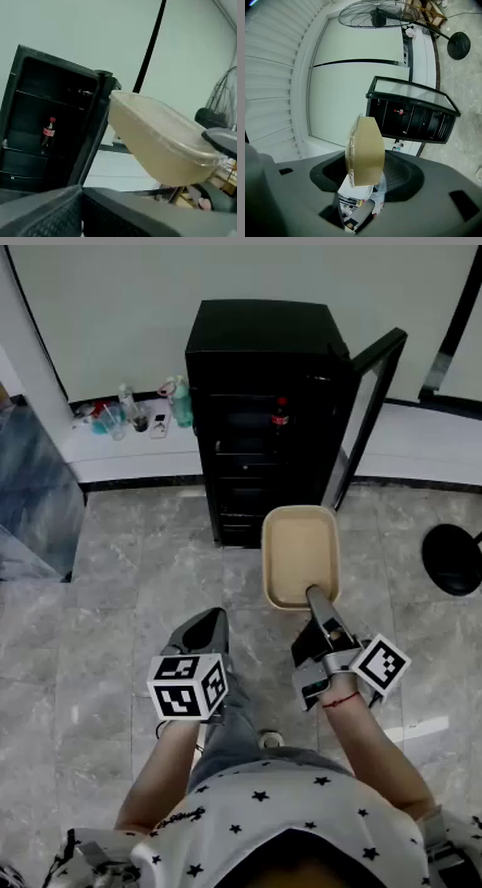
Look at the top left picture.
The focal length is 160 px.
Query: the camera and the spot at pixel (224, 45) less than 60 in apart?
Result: no
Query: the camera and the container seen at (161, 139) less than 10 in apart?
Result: yes
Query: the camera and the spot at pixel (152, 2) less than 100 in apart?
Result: yes
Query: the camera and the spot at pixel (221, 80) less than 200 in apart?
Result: yes
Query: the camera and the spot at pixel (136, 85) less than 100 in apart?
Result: yes
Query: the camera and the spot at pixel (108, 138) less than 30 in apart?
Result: no
